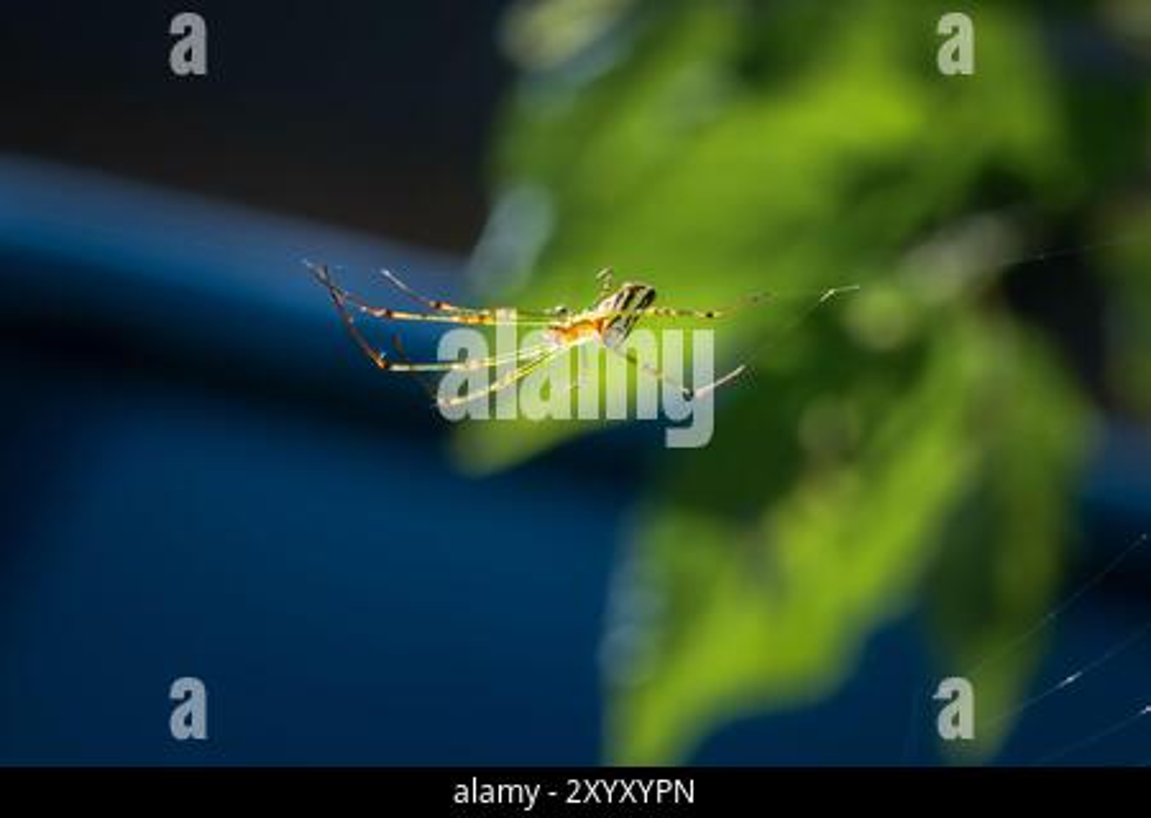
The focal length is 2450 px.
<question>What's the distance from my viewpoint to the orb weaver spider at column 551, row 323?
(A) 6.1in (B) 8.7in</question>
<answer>A</answer>
